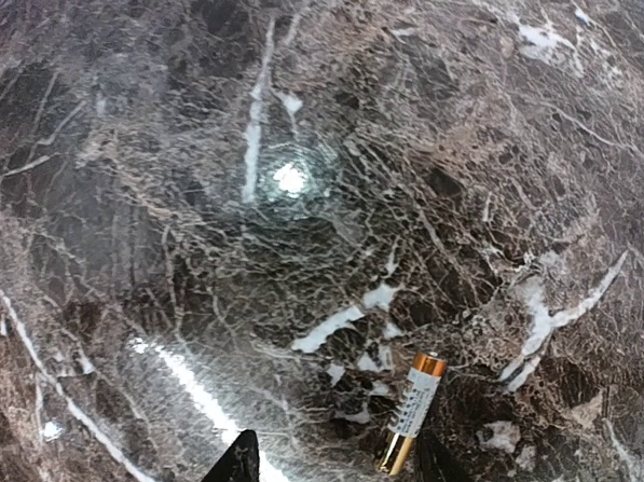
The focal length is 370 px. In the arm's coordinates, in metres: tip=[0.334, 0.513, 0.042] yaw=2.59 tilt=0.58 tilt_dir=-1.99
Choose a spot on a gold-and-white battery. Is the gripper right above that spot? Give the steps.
Gold-and-white battery: pixel (427, 369)
Spot straight below the gripper: (342, 421)
Offset right in the image ≈ 0.027 m
Offset up in the image ≈ 0.020 m
Image right, in the arm's axes = (cos(yaw), sin(yaw)) = (cos(2.59), sin(2.59)) = (-0.852, 0.524)
Image up, in the arm's axes = (-sin(yaw), cos(yaw)) = (-0.524, -0.852)
Move = offset right × image right + offset up × image up = 0.027 × (-0.852, 0.524) + 0.020 × (-0.524, -0.852) = (-0.033, -0.003) m
Target = tip + move = (0.334, 0.513) + (-0.033, -0.003) = (0.301, 0.510) m
Length of the move = √((-0.033)² + (-0.003)²) = 0.033 m
Lined up (within 0.02 m)? 0.033 ≥ 0.02, so no
